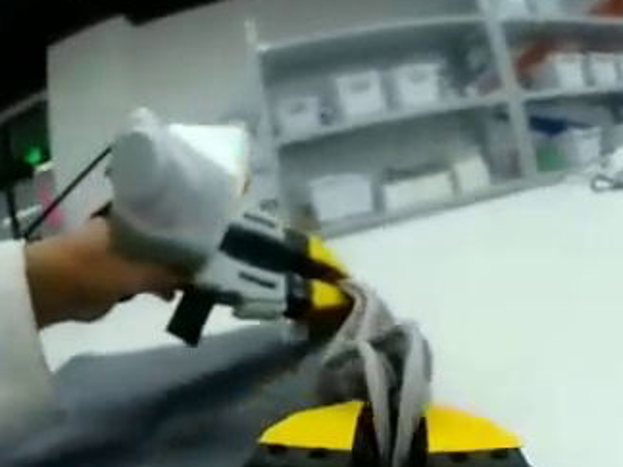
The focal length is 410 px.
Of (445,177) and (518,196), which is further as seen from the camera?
(445,177)

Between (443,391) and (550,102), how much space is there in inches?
134.65

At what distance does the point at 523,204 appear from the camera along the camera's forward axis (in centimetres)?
89.9

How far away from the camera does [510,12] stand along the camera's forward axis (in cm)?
220.6

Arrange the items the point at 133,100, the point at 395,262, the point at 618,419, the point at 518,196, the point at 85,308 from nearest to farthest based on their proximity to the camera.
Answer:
the point at 618,419, the point at 85,308, the point at 395,262, the point at 518,196, the point at 133,100

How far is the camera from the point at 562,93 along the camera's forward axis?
7.258 feet

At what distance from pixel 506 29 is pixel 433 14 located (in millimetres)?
672

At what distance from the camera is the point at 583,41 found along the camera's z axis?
2592 millimetres

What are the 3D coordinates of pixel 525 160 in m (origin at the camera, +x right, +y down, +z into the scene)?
(1.295, -0.446, 2.222)

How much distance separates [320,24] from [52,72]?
2098 mm

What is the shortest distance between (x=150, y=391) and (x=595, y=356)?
0.330 meters

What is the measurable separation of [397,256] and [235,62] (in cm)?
257.0

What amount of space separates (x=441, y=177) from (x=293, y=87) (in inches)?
47.12

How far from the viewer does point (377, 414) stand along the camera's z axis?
0.343ft

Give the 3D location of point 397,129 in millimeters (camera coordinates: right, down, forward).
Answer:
(602, -744, 2816)

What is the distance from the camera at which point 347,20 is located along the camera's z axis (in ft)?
9.126

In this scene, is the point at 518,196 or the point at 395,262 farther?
the point at 518,196

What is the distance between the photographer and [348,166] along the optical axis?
2.834m

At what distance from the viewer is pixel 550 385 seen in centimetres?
17.4

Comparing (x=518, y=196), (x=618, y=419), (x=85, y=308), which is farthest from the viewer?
(x=518, y=196)

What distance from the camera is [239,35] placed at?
276.3 centimetres

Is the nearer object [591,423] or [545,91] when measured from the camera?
[591,423]

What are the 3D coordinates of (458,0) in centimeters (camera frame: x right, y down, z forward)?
(113.8, -191.0, 279.3)
